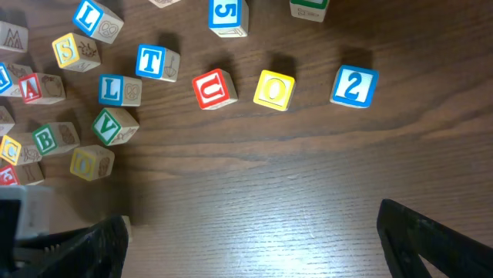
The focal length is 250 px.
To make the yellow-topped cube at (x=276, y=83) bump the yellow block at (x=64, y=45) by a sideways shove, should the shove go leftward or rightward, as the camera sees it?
leftward
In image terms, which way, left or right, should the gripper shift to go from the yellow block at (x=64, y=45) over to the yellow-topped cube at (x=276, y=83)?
right
